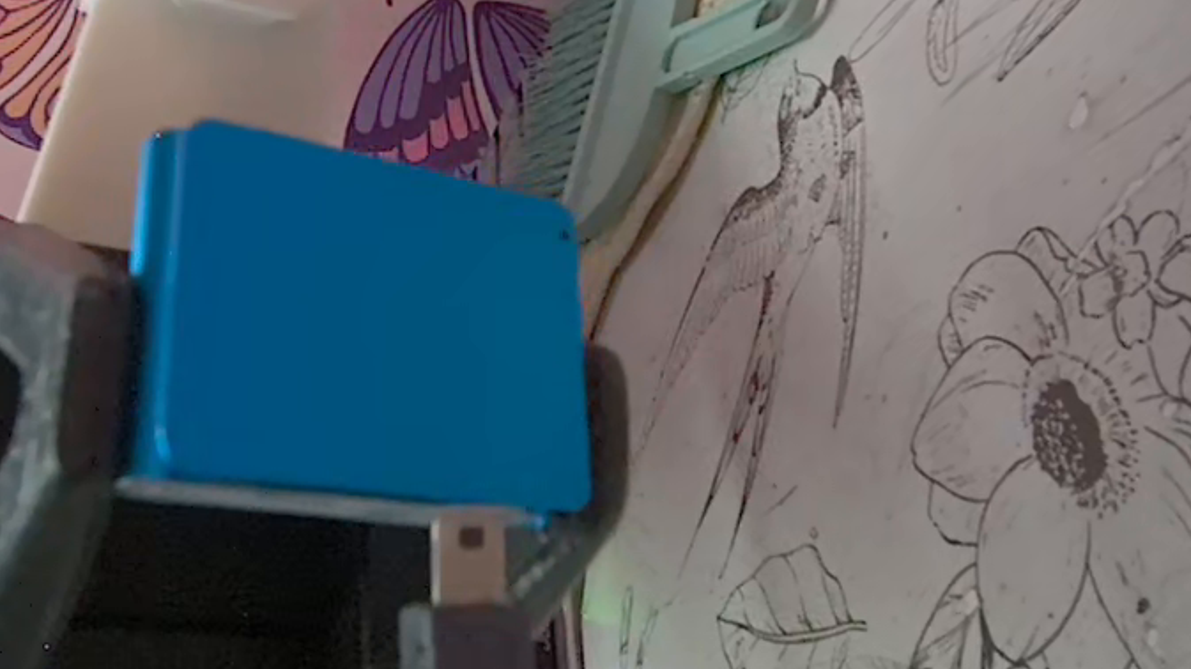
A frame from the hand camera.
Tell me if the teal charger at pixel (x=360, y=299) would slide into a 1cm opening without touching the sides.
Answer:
nope
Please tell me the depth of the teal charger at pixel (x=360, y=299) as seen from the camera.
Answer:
9.9cm.
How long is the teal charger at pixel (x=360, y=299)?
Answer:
It's about 4.0cm long.
